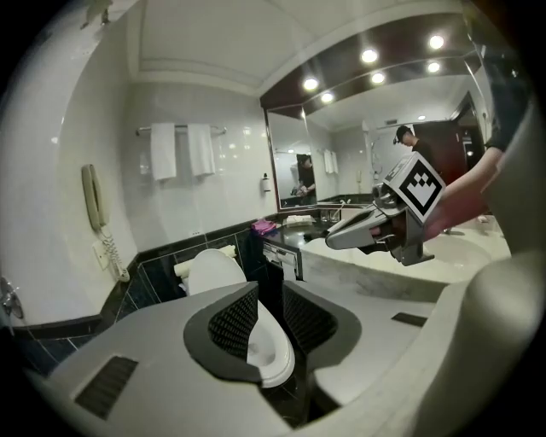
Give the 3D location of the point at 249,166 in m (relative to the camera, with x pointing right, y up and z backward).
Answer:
(-0.183, 0.418, -1.024)

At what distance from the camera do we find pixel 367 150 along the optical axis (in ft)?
5.736

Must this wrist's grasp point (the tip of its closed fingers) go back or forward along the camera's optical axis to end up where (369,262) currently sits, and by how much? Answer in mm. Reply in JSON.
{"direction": "forward", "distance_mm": 326}

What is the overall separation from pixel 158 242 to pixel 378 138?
3.188 meters

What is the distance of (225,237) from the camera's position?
940 millimetres

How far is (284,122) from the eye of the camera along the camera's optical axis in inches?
43.03

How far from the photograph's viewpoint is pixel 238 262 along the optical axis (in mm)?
1018

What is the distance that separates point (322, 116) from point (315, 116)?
131 mm

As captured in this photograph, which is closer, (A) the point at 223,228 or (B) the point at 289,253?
(B) the point at 289,253

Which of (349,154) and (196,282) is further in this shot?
(349,154)

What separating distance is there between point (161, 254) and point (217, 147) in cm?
83.0

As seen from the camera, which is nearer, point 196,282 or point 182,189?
point 196,282

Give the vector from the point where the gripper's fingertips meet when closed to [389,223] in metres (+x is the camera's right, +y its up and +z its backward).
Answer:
(0.161, 0.045, -0.038)

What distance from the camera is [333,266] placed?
53.5cm

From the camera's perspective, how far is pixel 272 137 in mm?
1125

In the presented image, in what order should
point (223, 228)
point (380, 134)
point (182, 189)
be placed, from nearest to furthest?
point (182, 189)
point (223, 228)
point (380, 134)

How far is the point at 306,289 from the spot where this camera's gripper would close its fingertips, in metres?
0.029

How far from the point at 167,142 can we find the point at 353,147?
2.526 m

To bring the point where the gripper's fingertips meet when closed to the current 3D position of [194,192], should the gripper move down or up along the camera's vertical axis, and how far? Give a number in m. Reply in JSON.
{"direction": "up", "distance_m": 0.218}

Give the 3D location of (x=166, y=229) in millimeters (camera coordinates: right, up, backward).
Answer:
(-657, -75, -681)

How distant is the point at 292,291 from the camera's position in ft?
0.293

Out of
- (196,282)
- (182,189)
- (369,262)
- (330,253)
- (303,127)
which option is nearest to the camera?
(369,262)

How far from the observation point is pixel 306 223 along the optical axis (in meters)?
1.034

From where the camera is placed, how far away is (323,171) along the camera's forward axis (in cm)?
178.2

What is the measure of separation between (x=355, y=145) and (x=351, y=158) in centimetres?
24.2

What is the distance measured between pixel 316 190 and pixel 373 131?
190.6 centimetres

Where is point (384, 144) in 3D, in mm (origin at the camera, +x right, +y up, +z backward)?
(1976, 1274, -1661)
